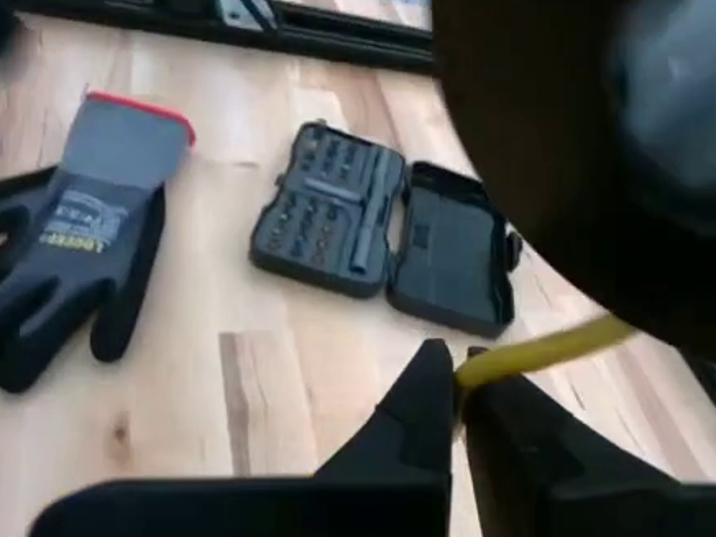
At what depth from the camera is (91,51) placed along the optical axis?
1.499 feet

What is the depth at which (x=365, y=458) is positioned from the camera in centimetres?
6.1

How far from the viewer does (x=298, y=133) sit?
0.439 m

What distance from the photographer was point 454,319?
14.23 inches

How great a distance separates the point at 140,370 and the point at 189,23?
349mm

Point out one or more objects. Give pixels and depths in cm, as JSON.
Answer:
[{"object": "grey glove", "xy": [63, 242], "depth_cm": 31.4}, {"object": "open bit case", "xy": [381, 224], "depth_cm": 38.9}]

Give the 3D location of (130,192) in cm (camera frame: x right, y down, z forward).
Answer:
(-14.1, -4.7, 34.7)

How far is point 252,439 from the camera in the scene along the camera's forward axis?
0.924 ft

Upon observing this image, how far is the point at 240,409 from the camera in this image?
0.291 meters

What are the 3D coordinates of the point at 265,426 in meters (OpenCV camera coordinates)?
(-0.049, 0.084, 0.288)

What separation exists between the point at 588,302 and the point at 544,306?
0.160ft

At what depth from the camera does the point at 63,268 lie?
30.3 centimetres

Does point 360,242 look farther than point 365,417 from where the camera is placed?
Yes

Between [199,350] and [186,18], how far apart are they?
343mm

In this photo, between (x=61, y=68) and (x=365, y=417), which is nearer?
(x=365, y=417)

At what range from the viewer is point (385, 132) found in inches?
19.84

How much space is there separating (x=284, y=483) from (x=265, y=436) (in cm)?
26.3

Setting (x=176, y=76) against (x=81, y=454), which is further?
(x=176, y=76)
